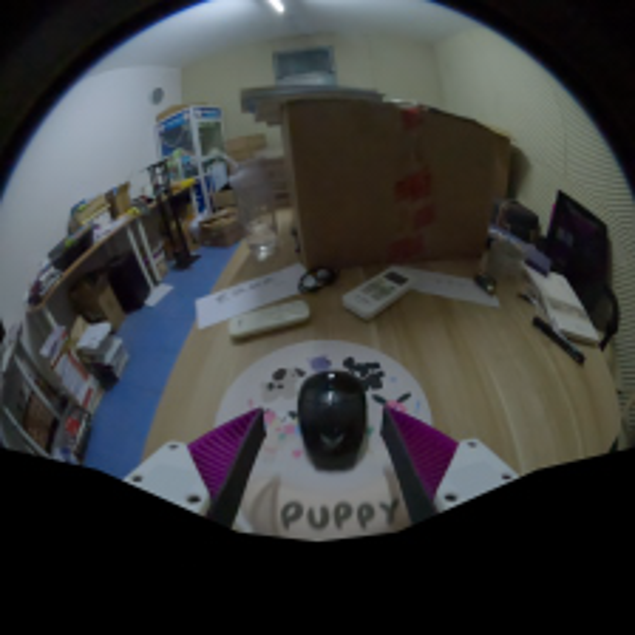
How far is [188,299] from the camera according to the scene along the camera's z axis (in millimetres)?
1791

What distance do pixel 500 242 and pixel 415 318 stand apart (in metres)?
0.338

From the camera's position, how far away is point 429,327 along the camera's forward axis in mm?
330

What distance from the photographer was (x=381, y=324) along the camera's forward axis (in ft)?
1.127

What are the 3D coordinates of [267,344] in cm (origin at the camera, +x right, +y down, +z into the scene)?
(-6.8, 3.8, 33.3)

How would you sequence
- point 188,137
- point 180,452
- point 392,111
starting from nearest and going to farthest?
point 180,452 < point 392,111 < point 188,137

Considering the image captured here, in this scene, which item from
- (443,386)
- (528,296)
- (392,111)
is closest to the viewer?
(443,386)

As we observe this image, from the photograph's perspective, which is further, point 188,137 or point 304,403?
point 188,137

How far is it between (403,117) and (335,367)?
39.7 cm

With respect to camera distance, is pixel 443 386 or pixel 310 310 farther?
pixel 310 310

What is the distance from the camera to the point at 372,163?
334 mm

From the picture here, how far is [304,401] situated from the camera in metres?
0.206

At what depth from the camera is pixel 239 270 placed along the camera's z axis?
50.7cm

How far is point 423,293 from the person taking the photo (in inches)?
15.36

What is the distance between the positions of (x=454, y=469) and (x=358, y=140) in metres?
0.409

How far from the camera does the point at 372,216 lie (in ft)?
1.306

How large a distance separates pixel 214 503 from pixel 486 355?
342 millimetres

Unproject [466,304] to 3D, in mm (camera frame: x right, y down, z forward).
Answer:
(247, -20, 361)

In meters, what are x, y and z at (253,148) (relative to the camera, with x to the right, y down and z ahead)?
(-0.810, -2.117, 2.521)

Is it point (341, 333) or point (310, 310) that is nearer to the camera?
point (341, 333)

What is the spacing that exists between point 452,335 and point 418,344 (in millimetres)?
57

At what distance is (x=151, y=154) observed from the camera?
84.63 inches

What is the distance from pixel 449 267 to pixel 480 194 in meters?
0.176
